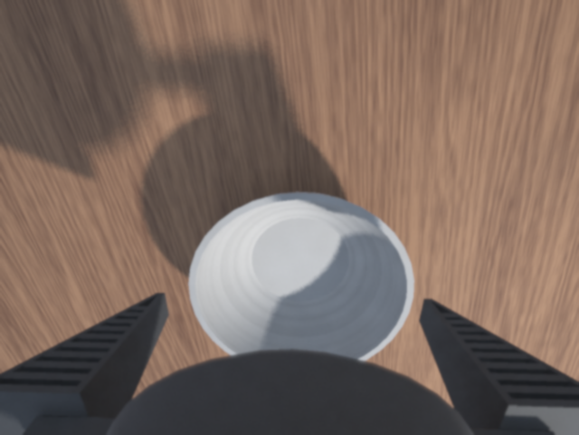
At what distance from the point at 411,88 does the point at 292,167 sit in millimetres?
63

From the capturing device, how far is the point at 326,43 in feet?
0.424

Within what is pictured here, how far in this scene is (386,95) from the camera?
13.7 cm

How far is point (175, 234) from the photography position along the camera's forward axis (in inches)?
6.66

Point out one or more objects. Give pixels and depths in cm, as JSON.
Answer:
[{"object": "bowl", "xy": [301, 278], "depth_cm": 17.4}]

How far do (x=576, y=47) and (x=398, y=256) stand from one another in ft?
0.371

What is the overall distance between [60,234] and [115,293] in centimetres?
4.6

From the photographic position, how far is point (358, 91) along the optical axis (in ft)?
0.448

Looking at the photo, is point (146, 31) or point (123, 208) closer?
point (146, 31)

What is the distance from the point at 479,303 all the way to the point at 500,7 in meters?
0.149

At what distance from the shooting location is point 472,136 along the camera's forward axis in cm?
14.3

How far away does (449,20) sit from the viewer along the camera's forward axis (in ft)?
0.409

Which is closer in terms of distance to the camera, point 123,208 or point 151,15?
point 151,15

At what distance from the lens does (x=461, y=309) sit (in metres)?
0.184

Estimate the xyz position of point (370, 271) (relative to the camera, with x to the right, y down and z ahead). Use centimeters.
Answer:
(4.2, 2.8, 16.0)

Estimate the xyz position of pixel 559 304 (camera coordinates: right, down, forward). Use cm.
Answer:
(15.9, 5.1, 18.1)

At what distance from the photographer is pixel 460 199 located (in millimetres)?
156

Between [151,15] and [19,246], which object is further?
[19,246]
